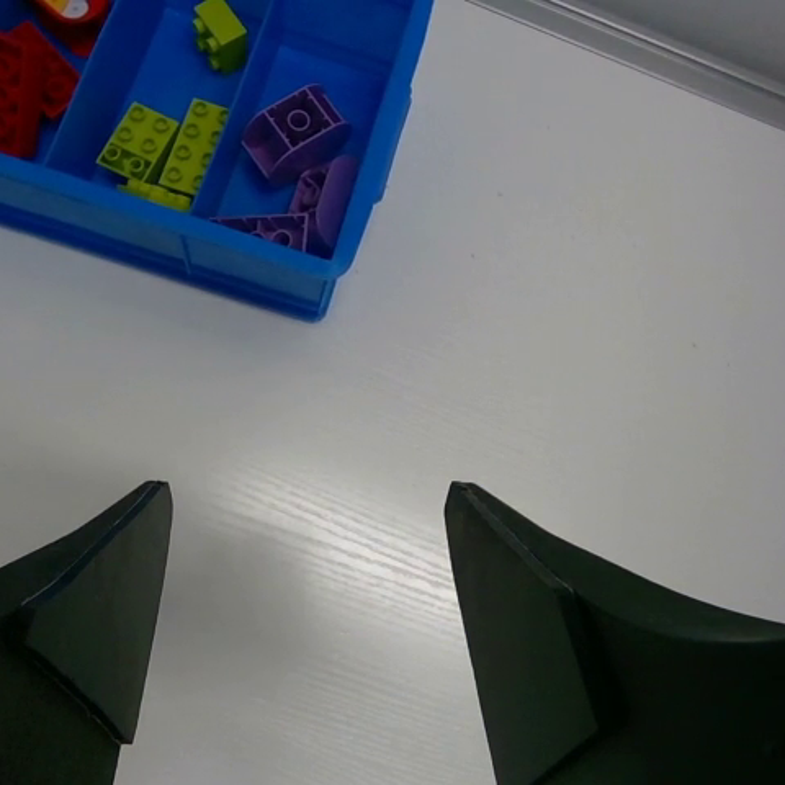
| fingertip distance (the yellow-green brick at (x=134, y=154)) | 31 centimetres |
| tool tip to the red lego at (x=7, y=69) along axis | 31 centimetres |
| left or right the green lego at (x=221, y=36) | Left |
